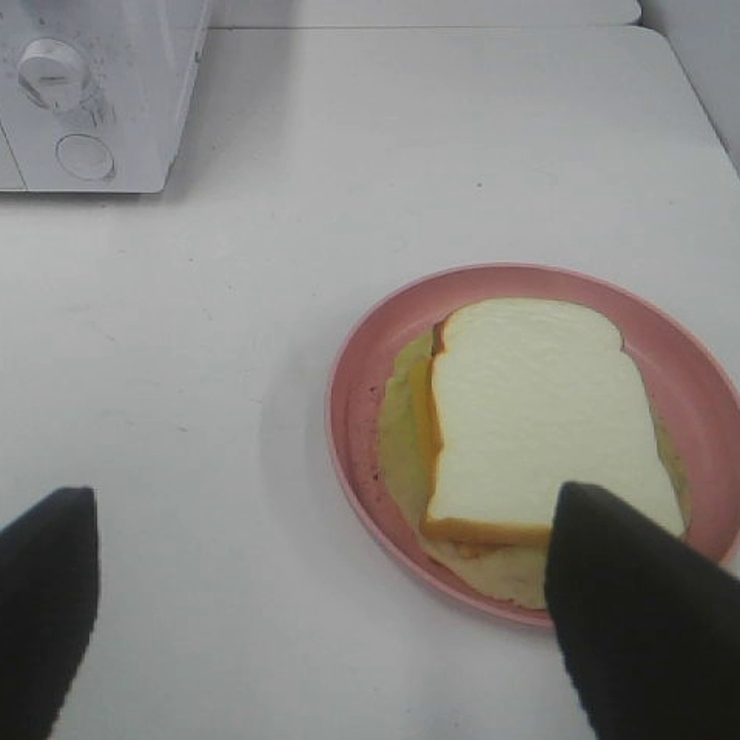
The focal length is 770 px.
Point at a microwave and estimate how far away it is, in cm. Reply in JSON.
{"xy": [37, 96], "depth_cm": 44.8}
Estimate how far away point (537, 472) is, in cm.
34.0
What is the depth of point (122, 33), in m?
0.434
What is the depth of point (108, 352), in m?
0.454
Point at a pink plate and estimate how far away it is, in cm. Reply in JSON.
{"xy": [699, 404], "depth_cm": 41.0}
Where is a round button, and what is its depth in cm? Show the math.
Pixel: (85, 158)
Opposite edges: (57, 157), (111, 157)
Apparent size = 111 - 57 = 54 px
Actual size ~ 3.5 cm
Depth = focal length * actual size / apparent size = 770 * 3.5 / 54 = 49.9 cm
